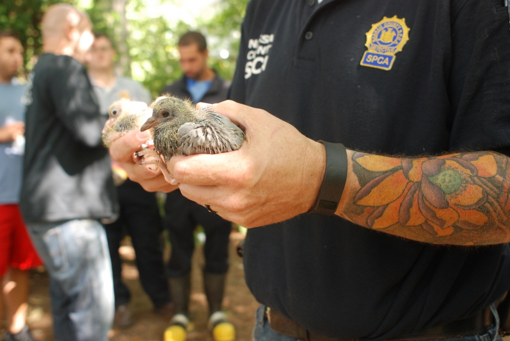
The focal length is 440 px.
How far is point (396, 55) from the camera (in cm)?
93.5
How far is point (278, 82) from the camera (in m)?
1.068
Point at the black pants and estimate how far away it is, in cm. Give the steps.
Position in the image: (142, 243)
Edges: (131, 181), (154, 305)
Size in pixels = sqrt((154 - 131)^2 + (305 - 181)^2) = 126 px
Actual size ≈ 83.8 cm
Depth = focal length * actual size / size in pixels = 440 * 83.8 / 126 = 292.6 cm
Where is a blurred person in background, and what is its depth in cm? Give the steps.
Position in the image: (68, 179)
Edges: (56, 6), (81, 340)
Size in pixels = sqrt((81 - 56)^2 + (340 - 6)^2) = 335 px
Actual size ≈ 147.9 cm
Depth = focal length * actual size / size in pixels = 440 * 147.9 / 335 = 194.3 cm
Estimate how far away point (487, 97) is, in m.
0.831
